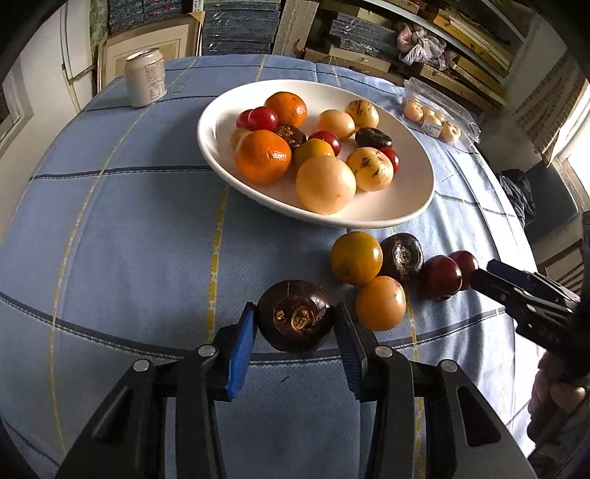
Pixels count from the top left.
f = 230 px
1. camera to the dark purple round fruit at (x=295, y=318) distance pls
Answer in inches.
4.2 inches
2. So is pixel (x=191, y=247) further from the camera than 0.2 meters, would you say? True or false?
false
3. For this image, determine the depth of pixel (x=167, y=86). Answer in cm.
27.0 centimeters
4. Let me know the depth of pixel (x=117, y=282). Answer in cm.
13.4 centimeters
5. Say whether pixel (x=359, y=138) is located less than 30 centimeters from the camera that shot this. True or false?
true
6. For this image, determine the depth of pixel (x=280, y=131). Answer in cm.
19.4 centimeters
